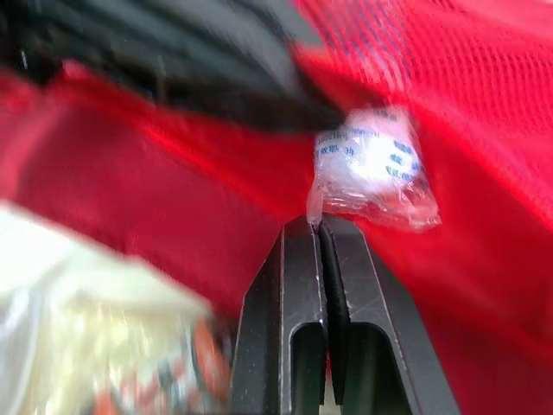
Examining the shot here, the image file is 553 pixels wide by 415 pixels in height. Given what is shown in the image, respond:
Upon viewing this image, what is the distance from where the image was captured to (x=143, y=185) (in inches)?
4.60

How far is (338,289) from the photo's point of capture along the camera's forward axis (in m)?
0.064

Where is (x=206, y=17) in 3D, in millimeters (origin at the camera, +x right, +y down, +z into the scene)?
(-15, -40, 71)

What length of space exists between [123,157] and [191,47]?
0.063 meters

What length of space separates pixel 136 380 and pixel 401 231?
8.9cm

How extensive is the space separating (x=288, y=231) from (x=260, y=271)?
0.016 meters

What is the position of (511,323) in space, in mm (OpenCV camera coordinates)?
(65, 33, 93)

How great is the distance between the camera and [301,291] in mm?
63

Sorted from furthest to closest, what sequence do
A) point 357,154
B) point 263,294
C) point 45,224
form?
point 45,224, point 357,154, point 263,294

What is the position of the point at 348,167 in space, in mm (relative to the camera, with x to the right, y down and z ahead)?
(19, -10, 89)

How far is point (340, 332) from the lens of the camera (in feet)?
0.198

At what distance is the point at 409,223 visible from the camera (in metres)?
0.097

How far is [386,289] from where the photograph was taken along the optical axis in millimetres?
64

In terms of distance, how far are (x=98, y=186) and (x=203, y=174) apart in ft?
0.125

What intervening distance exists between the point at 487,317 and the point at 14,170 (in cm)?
16.3

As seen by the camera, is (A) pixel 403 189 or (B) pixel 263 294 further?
(A) pixel 403 189

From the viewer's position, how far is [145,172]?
11.8 cm

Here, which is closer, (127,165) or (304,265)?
(304,265)

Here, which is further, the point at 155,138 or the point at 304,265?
the point at 155,138

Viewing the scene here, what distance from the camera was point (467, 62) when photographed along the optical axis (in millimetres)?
125

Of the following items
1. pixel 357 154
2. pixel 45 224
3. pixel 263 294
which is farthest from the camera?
pixel 45 224

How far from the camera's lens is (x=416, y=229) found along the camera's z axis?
3.85 inches

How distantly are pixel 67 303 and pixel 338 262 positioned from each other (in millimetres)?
89
